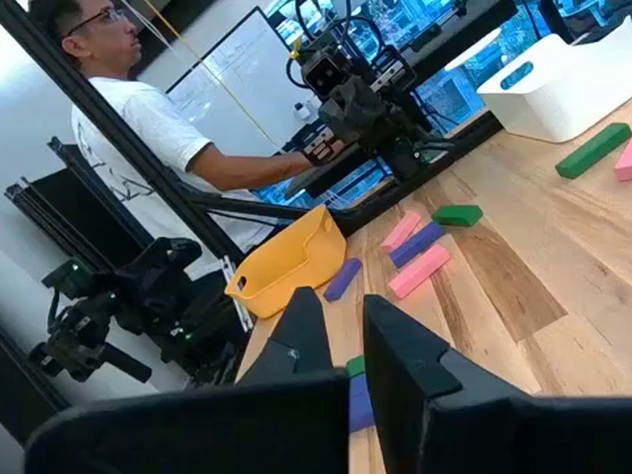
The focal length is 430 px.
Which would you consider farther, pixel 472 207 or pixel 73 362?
pixel 73 362

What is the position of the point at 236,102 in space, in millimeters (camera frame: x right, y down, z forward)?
(-603, -1027, 3270)

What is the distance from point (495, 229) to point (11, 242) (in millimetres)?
3143

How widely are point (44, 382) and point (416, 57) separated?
9.968 ft

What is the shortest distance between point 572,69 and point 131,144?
0.665 metres

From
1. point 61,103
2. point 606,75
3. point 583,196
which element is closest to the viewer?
point 583,196

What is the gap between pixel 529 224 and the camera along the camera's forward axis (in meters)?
0.430

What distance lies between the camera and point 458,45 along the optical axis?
39.49 inches

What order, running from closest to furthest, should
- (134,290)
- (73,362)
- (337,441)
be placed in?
(337,441) < (73,362) < (134,290)

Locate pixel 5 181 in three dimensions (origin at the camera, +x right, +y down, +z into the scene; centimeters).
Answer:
(-198.5, -35.9, 277.3)

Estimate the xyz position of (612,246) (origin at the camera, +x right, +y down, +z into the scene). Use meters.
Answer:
(0.234, 0.008, 0.329)

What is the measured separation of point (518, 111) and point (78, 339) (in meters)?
0.754

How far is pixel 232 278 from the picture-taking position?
0.765m

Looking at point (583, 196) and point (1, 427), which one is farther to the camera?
point (1, 427)

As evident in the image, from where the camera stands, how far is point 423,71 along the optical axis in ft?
3.390

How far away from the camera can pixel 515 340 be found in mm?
323

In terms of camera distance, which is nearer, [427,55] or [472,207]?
[472,207]

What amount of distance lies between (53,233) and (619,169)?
3.100 meters

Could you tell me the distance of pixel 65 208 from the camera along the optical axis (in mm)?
2832

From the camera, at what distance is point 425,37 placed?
3.532ft

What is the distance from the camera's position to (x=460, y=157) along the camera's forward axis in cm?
71.8

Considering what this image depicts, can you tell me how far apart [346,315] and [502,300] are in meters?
0.218

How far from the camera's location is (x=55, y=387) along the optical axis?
2878 millimetres
